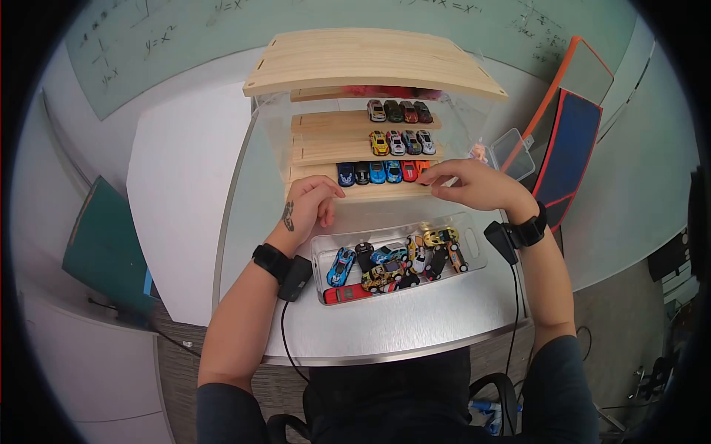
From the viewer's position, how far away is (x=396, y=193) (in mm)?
437

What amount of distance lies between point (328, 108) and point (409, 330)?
0.529 metres

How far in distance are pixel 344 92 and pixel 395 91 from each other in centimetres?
9.7

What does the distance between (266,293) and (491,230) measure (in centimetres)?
33.5

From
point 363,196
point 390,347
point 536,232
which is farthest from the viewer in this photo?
point 363,196

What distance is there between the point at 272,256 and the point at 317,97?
29.9 cm

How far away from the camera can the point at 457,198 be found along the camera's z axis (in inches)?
11.66

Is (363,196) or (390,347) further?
(363,196)

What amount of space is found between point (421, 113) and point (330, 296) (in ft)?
1.208

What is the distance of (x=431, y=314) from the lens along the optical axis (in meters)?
0.341

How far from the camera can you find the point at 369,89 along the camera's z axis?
1.186 feet

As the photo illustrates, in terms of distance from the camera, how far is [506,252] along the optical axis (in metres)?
0.282

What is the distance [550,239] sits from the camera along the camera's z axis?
0.761ft

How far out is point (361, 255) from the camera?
36.1cm

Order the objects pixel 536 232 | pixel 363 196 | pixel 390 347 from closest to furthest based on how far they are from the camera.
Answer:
1. pixel 536 232
2. pixel 390 347
3. pixel 363 196

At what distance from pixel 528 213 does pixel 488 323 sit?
21.5 cm

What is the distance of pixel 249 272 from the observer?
0.294 meters

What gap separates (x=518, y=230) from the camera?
0.259 metres

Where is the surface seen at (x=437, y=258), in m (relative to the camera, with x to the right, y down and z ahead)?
(0.130, 0.057, 0.359)

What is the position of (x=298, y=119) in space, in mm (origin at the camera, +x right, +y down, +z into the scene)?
(-114, -200, 391)

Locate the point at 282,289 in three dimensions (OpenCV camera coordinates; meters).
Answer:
(-0.112, 0.097, 0.311)

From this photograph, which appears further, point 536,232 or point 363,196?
point 363,196
